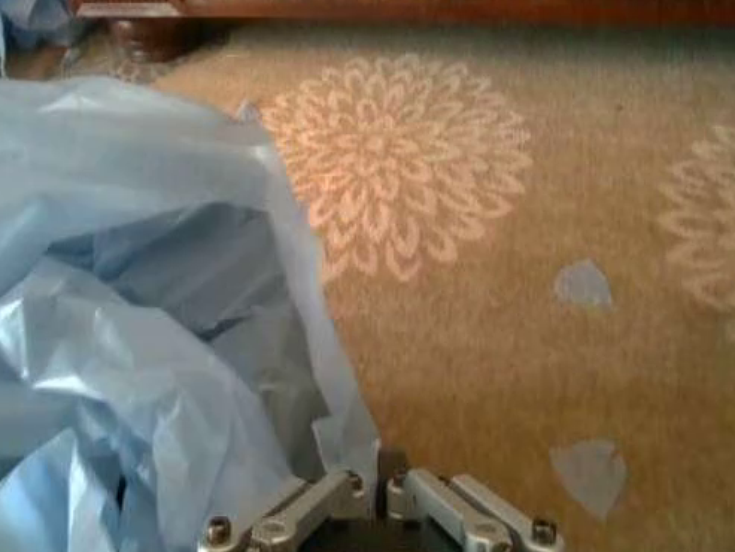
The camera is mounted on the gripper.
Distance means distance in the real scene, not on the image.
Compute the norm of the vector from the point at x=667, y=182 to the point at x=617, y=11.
20 cm.

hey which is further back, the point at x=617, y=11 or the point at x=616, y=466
The point at x=617, y=11.

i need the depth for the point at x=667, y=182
64 cm.

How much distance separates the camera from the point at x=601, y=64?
80 cm.

